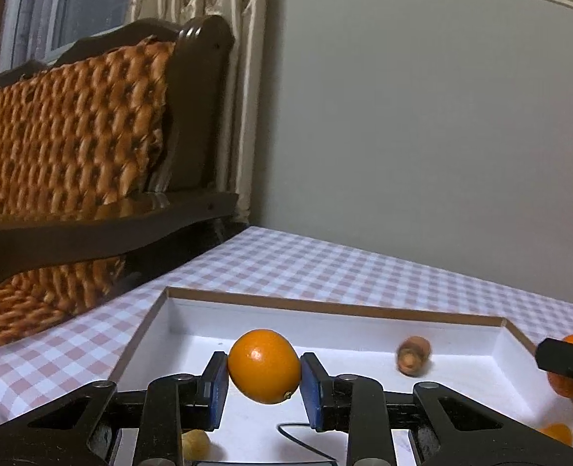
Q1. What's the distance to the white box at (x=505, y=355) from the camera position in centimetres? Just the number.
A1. 29.5

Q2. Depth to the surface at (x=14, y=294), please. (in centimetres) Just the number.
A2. 62.4

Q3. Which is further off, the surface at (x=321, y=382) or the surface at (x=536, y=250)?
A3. surface at (x=536, y=250)

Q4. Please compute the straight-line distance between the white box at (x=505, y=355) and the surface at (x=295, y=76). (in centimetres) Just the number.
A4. 57.9

